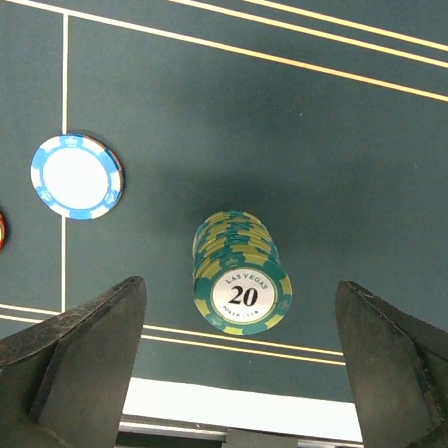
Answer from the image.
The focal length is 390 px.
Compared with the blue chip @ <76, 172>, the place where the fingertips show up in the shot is lower.
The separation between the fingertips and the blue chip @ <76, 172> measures 9.3 cm.
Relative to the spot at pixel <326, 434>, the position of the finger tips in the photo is higher.
